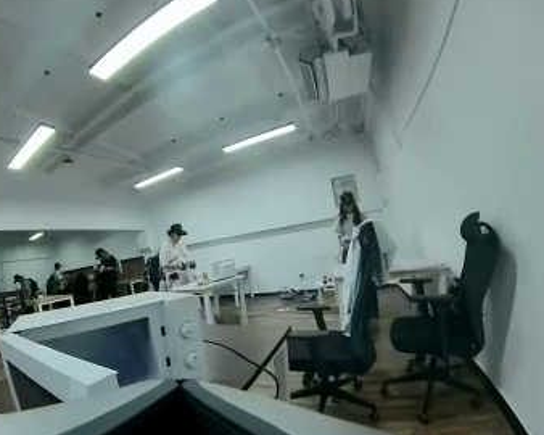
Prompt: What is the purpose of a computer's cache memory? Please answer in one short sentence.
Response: Cache memory stores frequently used data so that the processor can access it quickly.

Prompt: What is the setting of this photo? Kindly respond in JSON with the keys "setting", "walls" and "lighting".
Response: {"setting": "indoor workspace", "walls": "white", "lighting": "long ceiling lights"}

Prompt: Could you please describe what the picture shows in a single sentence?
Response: The picture shows a spacious room in which several people are near tables, with a white appliance with a dark door in the foreground and black office chairs on the right, one with a garment draped over it.

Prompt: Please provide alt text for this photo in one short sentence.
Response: Several people stand at tables in a white-walled room with office chairs and ceiling lights.

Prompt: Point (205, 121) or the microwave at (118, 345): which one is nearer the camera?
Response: microwave at (118, 345)

